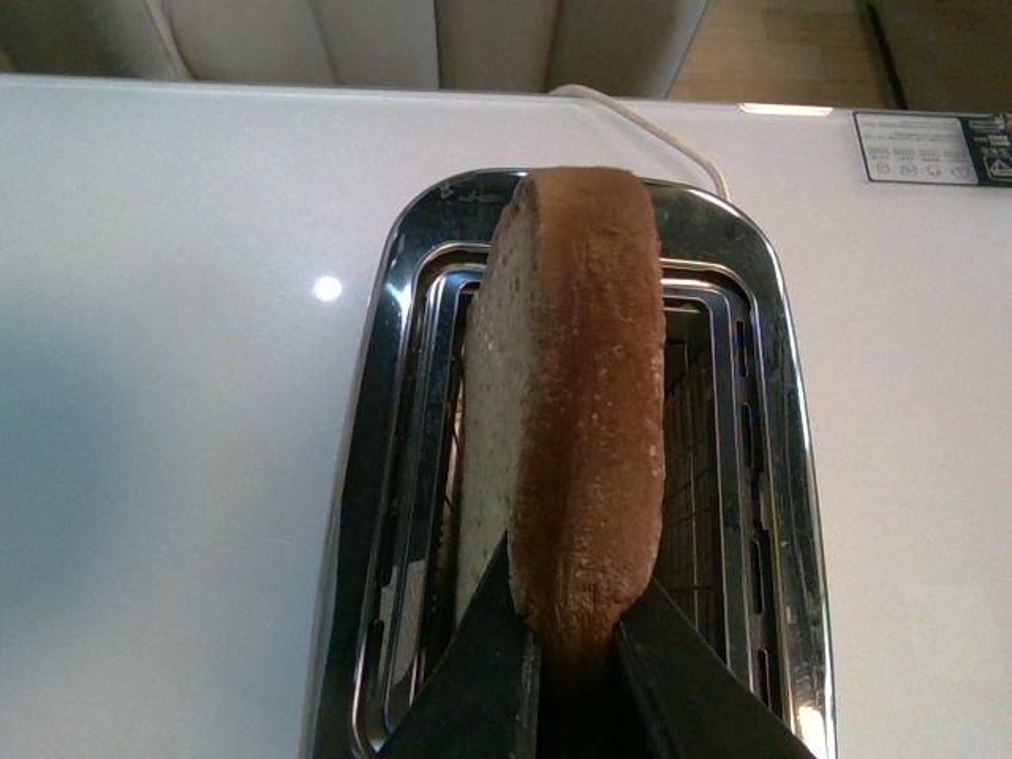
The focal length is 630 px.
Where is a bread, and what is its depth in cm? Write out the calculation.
Position in the image: (563, 343)
Edges: (556, 693), (571, 168)
Apparent size = sqrt((571 - 556)^2 + (693 - 168)^2) = 525 px
Real size ≈ 6.8 cm
Depth = focal length * real size / apparent size = 630 * 6.8 / 525 = 8.2 cm
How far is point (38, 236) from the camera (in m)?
0.458
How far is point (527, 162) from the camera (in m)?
0.496
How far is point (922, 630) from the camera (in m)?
0.377
